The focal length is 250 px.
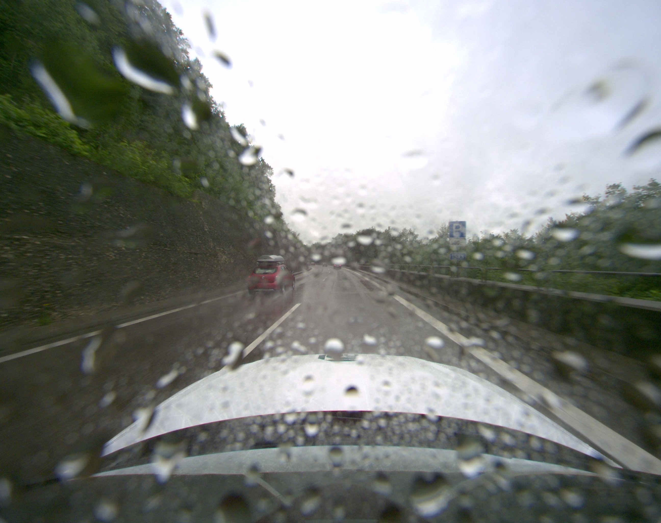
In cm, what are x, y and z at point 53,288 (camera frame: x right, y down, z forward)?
(-725, 72, 637)

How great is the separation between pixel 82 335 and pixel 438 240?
406 inches

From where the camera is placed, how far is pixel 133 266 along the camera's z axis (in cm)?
893

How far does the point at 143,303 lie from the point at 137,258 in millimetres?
1730

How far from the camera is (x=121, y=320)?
7120mm

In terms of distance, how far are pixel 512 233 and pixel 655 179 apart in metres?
37.9

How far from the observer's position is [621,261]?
51.7 feet

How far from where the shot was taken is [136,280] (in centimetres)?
894

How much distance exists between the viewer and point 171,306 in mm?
9202

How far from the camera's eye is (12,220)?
6.01m

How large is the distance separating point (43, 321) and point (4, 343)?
4.17ft

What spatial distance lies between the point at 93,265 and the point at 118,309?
1.51 m

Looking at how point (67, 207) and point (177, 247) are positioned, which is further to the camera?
point (177, 247)

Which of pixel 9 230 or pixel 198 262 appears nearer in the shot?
pixel 9 230

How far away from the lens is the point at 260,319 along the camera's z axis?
10.3 meters

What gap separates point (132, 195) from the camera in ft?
32.8

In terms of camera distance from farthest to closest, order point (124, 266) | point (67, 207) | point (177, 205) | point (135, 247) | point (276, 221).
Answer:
point (276, 221) > point (177, 205) > point (135, 247) > point (124, 266) > point (67, 207)

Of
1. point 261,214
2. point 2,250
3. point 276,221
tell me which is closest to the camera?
point 2,250

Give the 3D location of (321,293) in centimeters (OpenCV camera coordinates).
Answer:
(-70, 165, 1248)

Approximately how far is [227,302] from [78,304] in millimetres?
4072

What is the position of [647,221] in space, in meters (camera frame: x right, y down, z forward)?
(20.73, -2.51, 16.41)

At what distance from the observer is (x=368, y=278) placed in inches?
884
